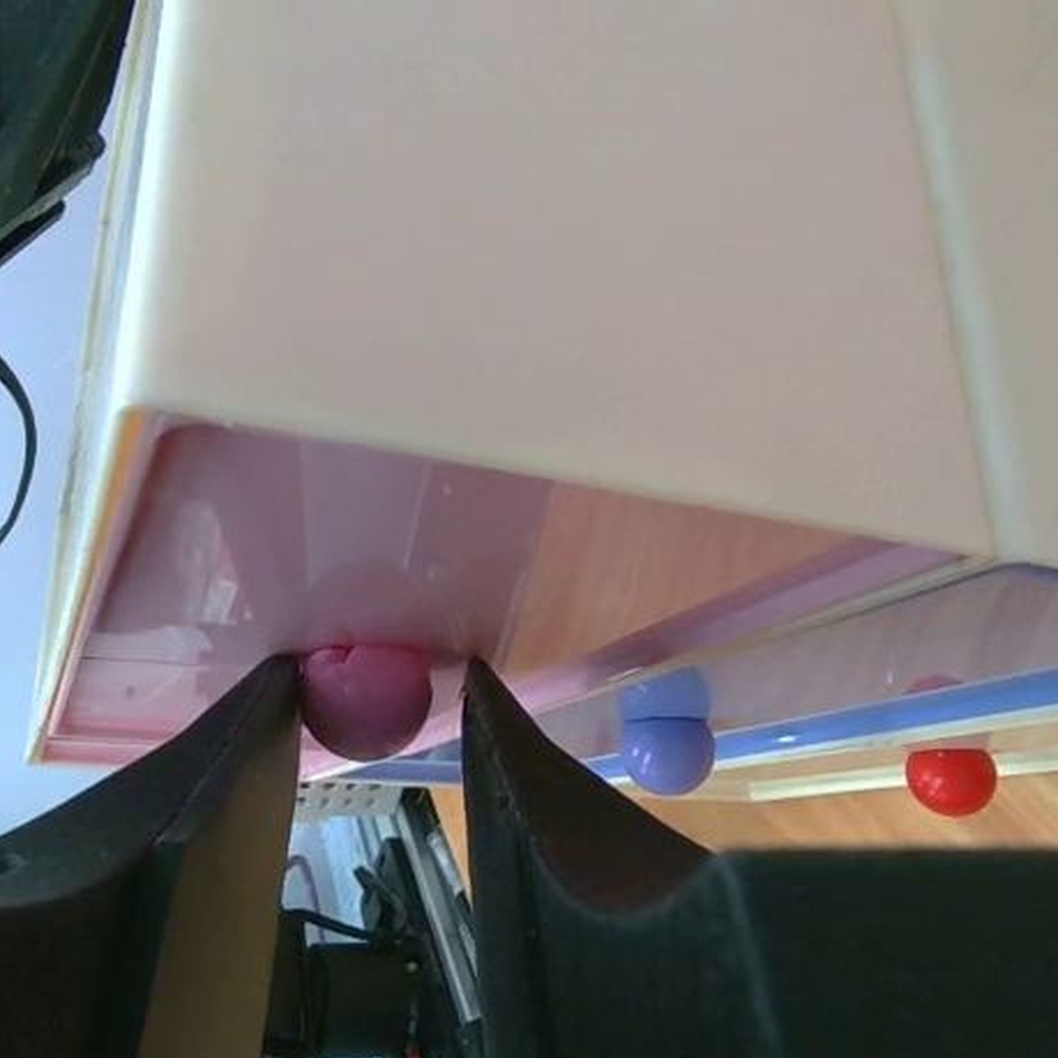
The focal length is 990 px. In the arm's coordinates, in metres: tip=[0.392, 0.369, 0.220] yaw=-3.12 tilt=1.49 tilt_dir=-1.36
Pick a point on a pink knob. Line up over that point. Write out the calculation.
Pink knob: at (360, 685)
Spot straight below the gripper: (372, 678)
Offset right in the picture ≈ 0.014 m
Offset up in the picture ≈ -0.007 m
Picture right, in the arm's axes = (cos(yaw), sin(yaw)) = (cos(-3.12), sin(-3.12)) = (-1.000, -0.022)
Picture up, in the arm's axes = (-sin(yaw), cos(yaw)) = (0.022, -1.000)
Move = offset right * picture right + offset up * picture up = 0.014 * (-1.000, -0.022) + (-0.007) * (0.022, -1.000) = (-0.014, 0.007) m
Goal = tip + move = (0.392, 0.369) + (-0.014, 0.007) = (0.378, 0.376) m
Length of the move = sqrt((-0.014)^2 + 0.007^2) = 0.016 m
Lined up to begin with (within 0.02 m)? 0.016 < 0.02, so yes
